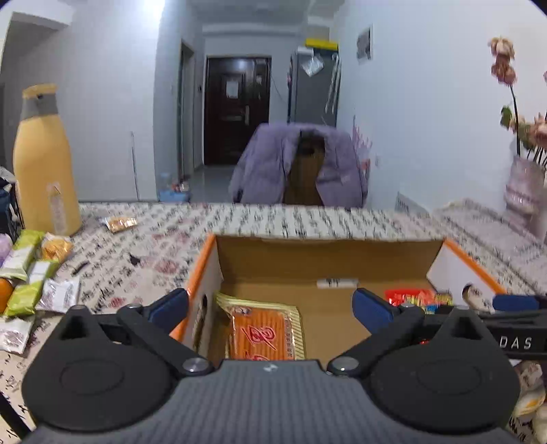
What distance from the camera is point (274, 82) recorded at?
4.033m

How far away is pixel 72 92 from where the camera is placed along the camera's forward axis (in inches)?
76.01

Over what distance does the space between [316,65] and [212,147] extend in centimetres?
256.3

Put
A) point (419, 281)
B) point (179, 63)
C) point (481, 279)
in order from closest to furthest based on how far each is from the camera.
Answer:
1. point (481, 279)
2. point (419, 281)
3. point (179, 63)

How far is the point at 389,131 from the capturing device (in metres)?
1.555

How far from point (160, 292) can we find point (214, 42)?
480.4 cm

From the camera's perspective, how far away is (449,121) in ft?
3.031

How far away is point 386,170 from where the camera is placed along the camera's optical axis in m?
1.635

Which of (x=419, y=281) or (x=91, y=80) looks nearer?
(x=419, y=281)

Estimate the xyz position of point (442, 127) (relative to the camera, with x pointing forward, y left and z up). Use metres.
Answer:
(0.984, -0.844, 0.497)

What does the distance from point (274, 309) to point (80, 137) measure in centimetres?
309.6

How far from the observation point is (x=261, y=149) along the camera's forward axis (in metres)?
1.084

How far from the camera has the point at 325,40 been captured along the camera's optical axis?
2814 mm

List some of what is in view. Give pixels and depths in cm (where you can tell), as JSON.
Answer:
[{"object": "gold-edged orange stick-snack pack", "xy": [265, 333], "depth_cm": 22.5}, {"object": "open cardboard box", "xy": [376, 253], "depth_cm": 31.2}, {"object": "tall yellow bottle", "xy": [42, 164]}]

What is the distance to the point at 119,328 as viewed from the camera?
0.077 meters

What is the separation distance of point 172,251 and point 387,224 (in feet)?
1.474

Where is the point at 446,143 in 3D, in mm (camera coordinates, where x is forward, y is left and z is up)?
(972, -841, 405)

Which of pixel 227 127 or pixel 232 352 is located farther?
pixel 227 127
